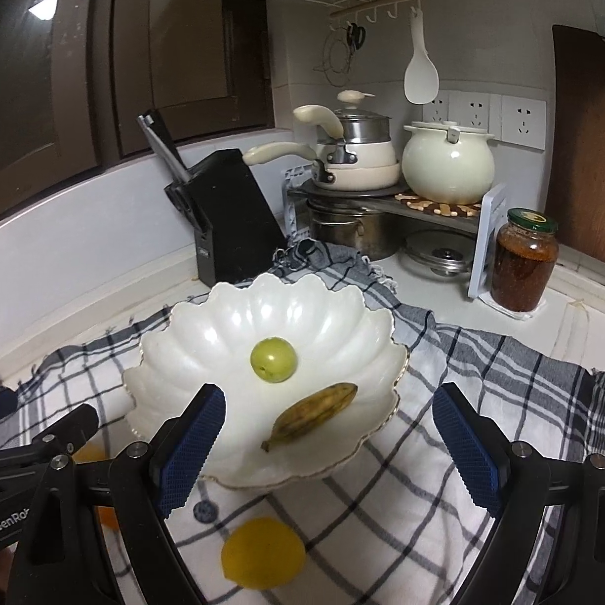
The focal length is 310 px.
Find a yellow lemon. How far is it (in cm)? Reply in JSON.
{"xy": [263, 553], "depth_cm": 14.3}
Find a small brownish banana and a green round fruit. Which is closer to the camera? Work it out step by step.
Small brownish banana: at (315, 417), depth ≈ 26.0 cm
Green round fruit: at (274, 359), depth ≈ 30.7 cm
Compare the depths: 26.0 < 30.7
Closer to the camera: small brownish banana
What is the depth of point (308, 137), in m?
0.615
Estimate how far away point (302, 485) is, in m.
0.231
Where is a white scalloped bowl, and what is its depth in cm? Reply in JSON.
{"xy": [206, 343], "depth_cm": 36.0}
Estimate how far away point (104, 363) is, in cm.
35.6
